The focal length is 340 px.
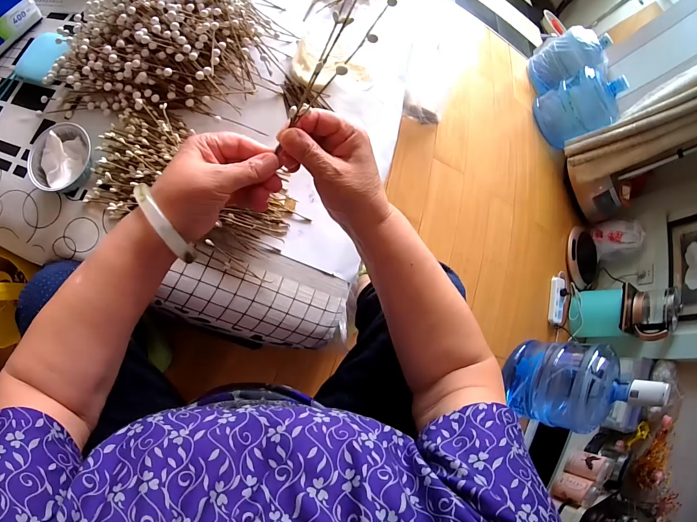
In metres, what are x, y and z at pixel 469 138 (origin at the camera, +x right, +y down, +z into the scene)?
(0.429, -0.402, 1.066)

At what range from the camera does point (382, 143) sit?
45.4 cm

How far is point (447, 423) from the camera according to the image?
25.5 centimetres

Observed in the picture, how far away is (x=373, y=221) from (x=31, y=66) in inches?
19.15

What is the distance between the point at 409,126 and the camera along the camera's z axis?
0.969 m

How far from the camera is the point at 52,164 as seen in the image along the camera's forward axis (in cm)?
25.9

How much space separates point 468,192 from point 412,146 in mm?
239

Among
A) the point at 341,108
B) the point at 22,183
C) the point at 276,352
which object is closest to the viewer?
the point at 22,183

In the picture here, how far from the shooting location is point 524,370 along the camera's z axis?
95.1 centimetres

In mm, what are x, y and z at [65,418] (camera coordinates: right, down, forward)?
(-214, 136, 181)

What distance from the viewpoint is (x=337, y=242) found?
416mm

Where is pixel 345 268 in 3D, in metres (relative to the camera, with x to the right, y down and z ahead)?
(-0.003, 0.009, 0.423)

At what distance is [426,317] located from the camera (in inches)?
12.20

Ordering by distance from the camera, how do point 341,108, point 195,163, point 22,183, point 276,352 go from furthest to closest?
point 276,352, point 341,108, point 22,183, point 195,163

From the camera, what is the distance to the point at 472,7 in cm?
128.1

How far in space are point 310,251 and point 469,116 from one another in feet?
3.166

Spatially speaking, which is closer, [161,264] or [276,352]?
[161,264]

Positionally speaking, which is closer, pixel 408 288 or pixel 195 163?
pixel 195 163

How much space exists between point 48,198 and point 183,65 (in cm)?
22.3

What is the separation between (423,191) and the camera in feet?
3.187

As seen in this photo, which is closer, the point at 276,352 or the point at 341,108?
the point at 341,108

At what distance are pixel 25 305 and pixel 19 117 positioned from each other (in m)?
0.250

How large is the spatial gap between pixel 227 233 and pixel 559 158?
1.482 meters
